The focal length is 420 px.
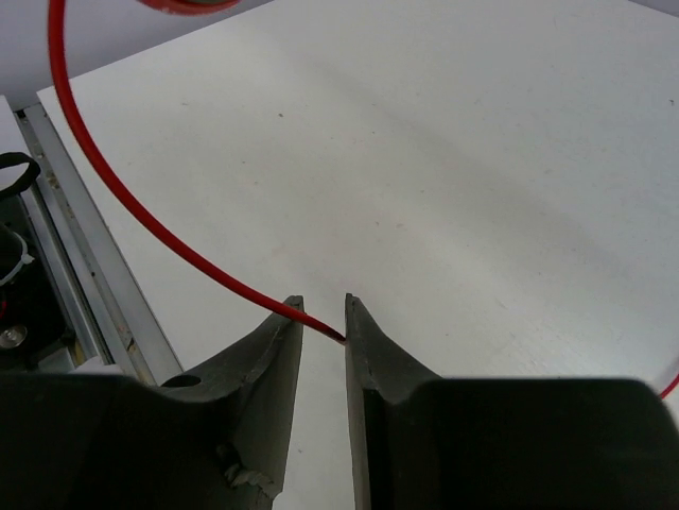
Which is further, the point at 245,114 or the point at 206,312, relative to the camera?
the point at 245,114

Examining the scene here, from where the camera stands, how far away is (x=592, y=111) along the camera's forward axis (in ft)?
1.394

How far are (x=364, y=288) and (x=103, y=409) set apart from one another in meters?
0.287

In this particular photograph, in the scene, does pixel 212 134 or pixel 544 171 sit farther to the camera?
pixel 212 134

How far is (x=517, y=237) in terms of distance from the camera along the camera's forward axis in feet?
1.111

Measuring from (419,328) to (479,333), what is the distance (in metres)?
0.042

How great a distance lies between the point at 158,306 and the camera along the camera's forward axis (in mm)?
323

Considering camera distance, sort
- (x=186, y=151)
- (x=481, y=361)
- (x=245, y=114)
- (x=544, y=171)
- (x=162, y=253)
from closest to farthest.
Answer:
(x=481, y=361) < (x=162, y=253) < (x=544, y=171) < (x=186, y=151) < (x=245, y=114)

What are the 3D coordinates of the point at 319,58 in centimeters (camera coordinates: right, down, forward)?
(-2.5, -25.2, 51.6)

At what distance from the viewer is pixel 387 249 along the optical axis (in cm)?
34.0

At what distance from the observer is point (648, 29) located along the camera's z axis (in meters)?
0.506

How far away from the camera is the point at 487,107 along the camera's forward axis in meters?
0.439

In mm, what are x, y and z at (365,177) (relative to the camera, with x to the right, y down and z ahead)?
(24, -78, 390)

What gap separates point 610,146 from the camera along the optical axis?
39.3 centimetres

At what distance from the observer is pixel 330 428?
262 millimetres

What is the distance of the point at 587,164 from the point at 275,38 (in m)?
0.416

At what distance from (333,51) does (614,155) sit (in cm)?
34.3

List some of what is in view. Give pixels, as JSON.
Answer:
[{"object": "thin red cable", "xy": [126, 199]}]
